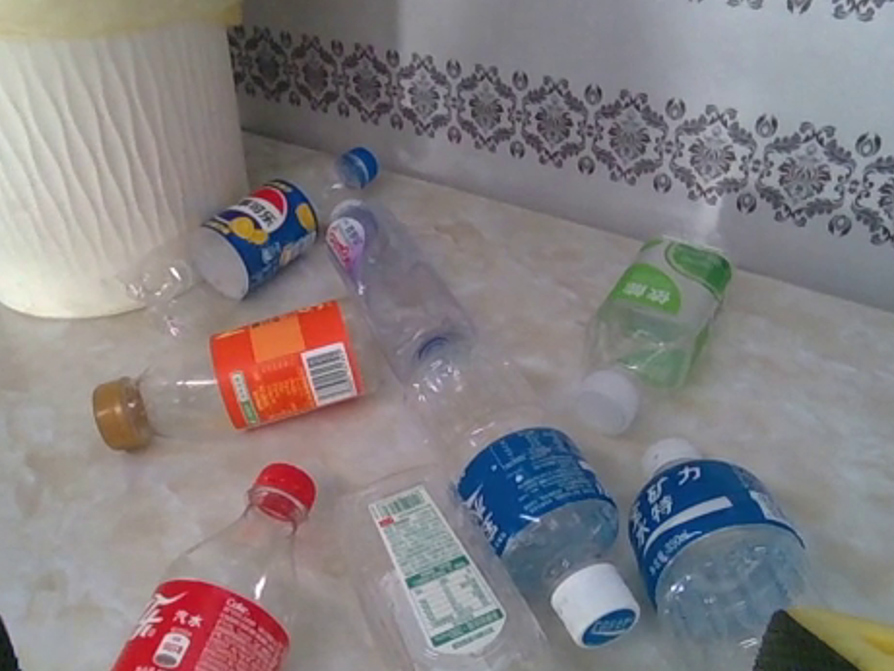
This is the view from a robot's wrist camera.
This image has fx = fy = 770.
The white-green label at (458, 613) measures 1.1 inches across.
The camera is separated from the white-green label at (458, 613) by 11.4 inches.
